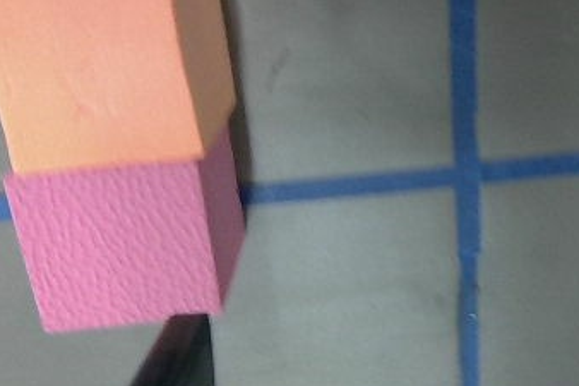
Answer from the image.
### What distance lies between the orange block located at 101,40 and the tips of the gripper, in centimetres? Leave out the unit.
12

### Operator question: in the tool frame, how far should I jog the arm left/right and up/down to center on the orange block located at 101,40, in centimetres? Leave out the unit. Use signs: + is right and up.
-9, 5

